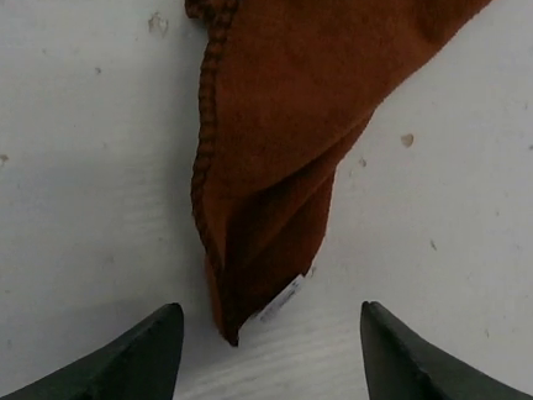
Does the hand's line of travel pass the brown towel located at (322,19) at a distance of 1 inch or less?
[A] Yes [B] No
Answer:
[B] No
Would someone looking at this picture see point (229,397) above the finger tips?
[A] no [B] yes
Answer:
[A] no
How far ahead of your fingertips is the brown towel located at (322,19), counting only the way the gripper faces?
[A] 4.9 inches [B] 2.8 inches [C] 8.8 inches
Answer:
[B] 2.8 inches
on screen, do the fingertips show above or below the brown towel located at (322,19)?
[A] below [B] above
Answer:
[A] below
